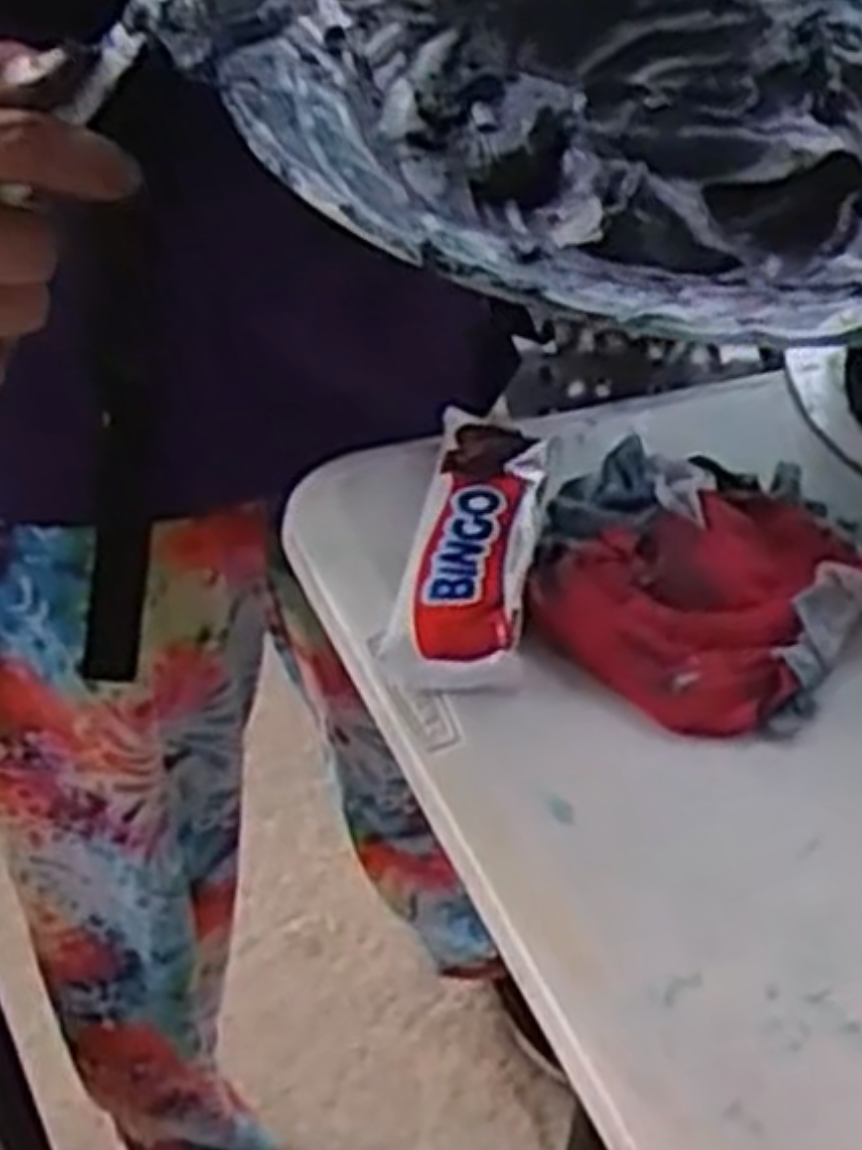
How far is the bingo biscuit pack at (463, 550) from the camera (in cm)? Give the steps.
Opposite edges: (486, 418), (445, 691)
True size ≈ 10.8 cm
Apparent size = √((486 − 445)² + (691 − 418)²) = 276 px
Focal length ≈ 1550 px
Distance from the camera = focal length × true size ÷ apparent size = 1550 × 10.8 ÷ 276 = 60.7 cm
